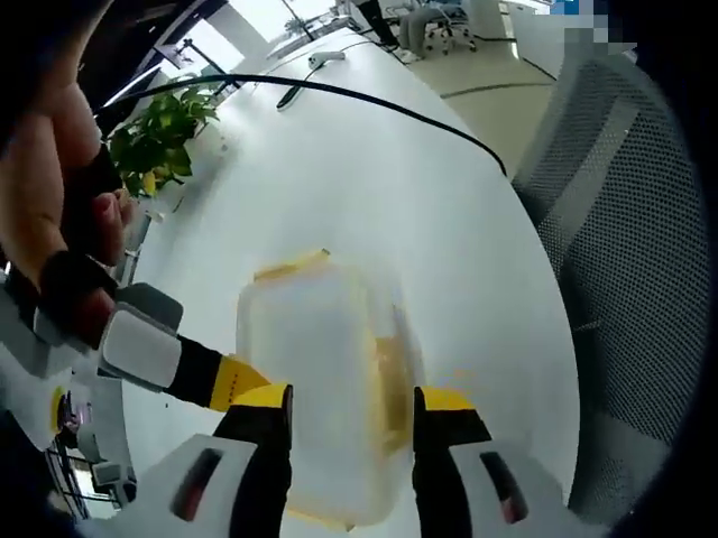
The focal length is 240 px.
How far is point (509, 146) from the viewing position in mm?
1023

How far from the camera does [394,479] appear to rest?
141 mm

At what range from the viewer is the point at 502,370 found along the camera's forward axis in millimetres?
142

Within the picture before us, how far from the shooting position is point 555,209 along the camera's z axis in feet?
0.499

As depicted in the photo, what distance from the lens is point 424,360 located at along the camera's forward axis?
6.70 inches

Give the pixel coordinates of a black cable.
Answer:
(370,100)

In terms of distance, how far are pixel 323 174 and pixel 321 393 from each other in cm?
26.2

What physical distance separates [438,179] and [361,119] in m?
0.188

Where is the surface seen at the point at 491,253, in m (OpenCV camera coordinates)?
(0.112, -0.019, 0.174)

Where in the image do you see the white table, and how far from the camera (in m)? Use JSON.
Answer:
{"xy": [370, 191], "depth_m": 0.249}

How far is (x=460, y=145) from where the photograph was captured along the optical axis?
221 mm

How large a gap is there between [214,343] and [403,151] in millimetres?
351

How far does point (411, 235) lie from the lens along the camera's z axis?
211 mm

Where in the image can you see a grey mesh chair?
[638, 258]

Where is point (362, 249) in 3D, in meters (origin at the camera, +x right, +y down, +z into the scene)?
(0.006, -0.027, 0.227)

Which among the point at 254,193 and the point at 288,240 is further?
the point at 254,193

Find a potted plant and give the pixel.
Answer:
(163,147)

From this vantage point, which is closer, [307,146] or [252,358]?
[252,358]

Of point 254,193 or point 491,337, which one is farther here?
point 254,193

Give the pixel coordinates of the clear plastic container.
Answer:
[320, 359]

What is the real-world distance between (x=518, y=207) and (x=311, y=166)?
0.895 ft

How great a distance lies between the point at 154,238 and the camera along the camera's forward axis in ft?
2.158
